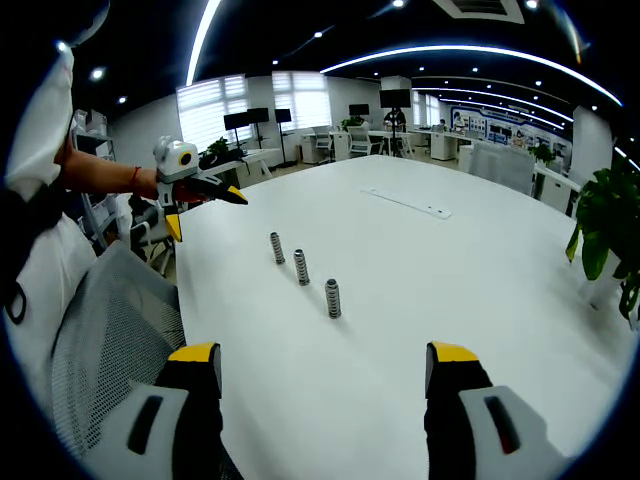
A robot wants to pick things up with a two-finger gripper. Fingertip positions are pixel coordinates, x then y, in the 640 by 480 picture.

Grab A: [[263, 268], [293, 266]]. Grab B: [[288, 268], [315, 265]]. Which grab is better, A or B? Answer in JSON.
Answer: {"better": "B", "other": "misses"}

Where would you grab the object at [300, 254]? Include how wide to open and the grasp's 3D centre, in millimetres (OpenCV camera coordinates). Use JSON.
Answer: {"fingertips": [[286, 269], [317, 267]], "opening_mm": 49, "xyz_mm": [-34, 31, 315]}

